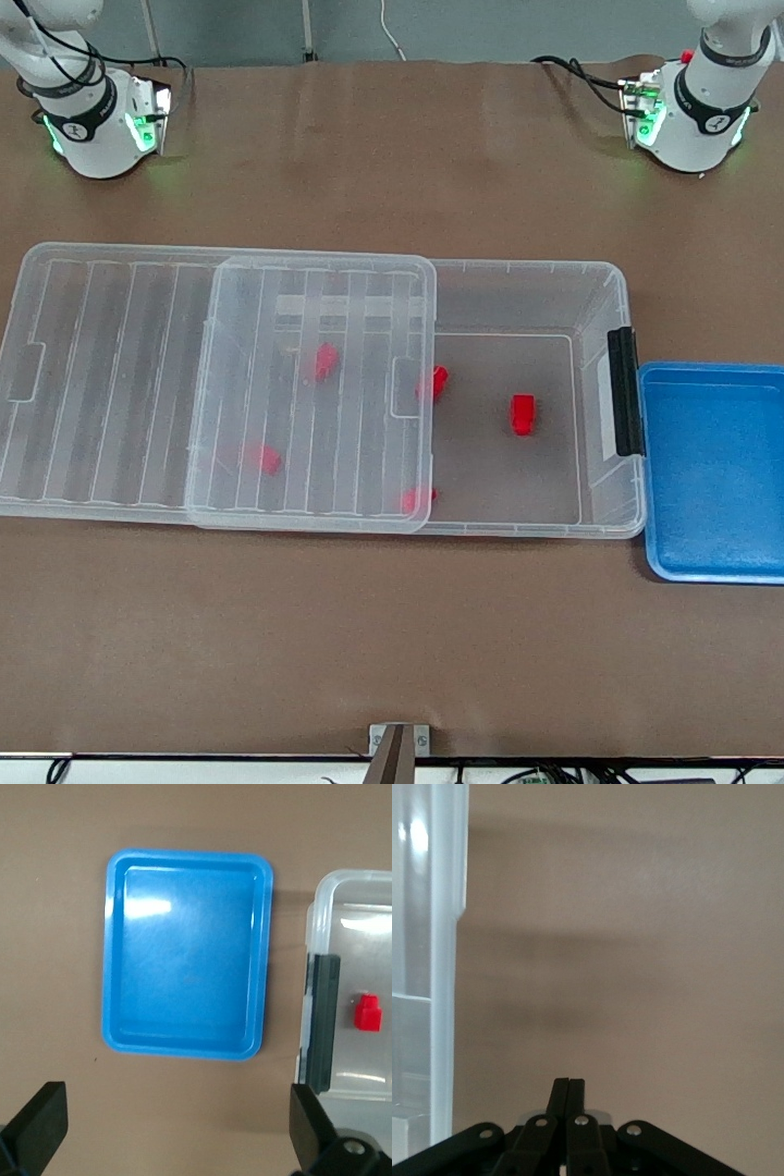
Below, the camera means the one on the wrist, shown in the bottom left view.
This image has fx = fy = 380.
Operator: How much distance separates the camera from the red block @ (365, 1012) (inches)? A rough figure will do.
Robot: 24 in
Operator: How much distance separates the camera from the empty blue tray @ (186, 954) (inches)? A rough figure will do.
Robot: 25 in
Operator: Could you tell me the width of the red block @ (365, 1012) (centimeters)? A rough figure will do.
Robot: 4 cm
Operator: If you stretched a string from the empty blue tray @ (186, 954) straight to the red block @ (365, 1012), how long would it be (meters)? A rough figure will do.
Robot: 0.30 m
